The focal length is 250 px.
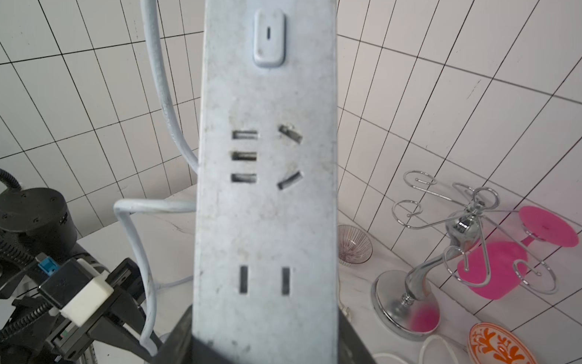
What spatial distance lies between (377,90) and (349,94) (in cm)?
7.7

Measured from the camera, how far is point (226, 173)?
74mm

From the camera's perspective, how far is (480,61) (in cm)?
45.7

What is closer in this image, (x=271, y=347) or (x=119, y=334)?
(x=271, y=347)

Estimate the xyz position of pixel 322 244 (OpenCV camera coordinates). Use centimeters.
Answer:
(0.9, 1.7, 7.5)

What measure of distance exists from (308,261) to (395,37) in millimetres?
590

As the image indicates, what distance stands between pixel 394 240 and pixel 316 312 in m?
0.72

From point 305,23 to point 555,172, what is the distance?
545 mm

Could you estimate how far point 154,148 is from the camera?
71.1cm

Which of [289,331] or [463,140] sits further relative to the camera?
[463,140]

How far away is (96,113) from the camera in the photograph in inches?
21.89

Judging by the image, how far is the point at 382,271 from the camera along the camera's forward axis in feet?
2.26

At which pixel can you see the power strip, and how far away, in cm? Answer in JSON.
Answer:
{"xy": [267, 204], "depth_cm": 7.4}

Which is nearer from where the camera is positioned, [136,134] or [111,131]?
[111,131]

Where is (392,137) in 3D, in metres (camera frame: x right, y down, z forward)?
(0.238, -0.100, 0.624)

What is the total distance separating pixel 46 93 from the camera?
18.54 inches

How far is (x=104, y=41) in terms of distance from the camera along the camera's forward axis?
1.652 feet

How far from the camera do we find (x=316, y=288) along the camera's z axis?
0.07 metres
